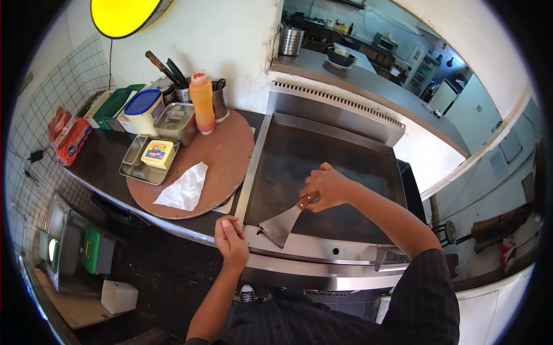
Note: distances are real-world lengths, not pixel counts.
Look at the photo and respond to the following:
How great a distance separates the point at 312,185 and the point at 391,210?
20.1 cm

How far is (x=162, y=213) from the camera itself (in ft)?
1.68

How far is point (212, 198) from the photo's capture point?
575 mm

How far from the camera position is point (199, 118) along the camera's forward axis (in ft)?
1.96

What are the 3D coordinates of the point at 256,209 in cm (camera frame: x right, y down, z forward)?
(-5.7, 8.4, 50.0)

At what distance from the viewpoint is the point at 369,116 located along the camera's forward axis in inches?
23.91

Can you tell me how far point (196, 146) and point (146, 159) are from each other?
0.715 ft

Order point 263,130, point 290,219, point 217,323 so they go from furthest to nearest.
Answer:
point 263,130
point 290,219
point 217,323

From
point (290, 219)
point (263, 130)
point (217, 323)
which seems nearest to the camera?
point (217, 323)

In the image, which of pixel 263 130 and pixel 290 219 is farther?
pixel 263 130

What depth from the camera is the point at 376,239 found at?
0.50 metres

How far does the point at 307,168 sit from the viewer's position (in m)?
0.61

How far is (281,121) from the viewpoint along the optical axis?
668 mm

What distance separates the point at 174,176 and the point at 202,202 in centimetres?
16.2

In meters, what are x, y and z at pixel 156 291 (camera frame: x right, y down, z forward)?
(-0.978, 0.911, 0.977)

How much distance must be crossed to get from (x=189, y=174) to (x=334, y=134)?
57.8 centimetres

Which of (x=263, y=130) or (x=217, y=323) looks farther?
(x=263, y=130)

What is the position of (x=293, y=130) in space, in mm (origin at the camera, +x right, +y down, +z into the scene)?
(65, -192, 667)

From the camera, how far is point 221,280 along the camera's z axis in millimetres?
335

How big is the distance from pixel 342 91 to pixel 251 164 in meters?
0.49

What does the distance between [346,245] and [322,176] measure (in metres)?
0.28

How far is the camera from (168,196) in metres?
0.53
